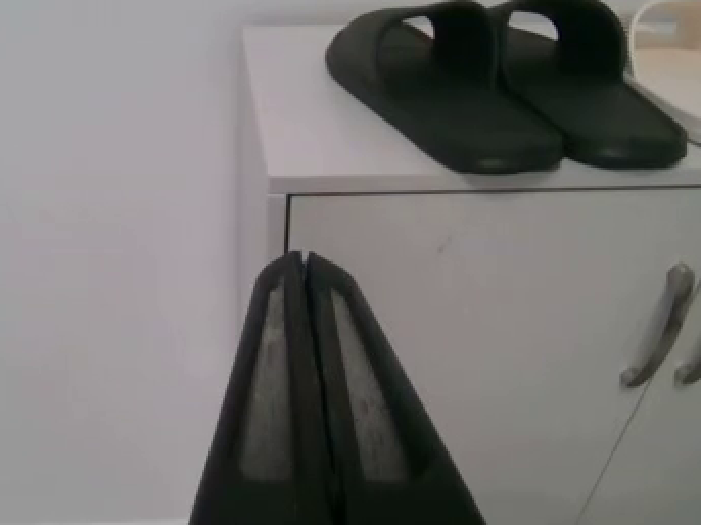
the spot at pixel (301,105)-the spot at pixel (68,244) closer to camera	spot at pixel (301,105)
camera-to-spot at pixel (391,237) distance (metres)	0.29
lens-to-spot at pixel (655,111) distance (metres)	0.33
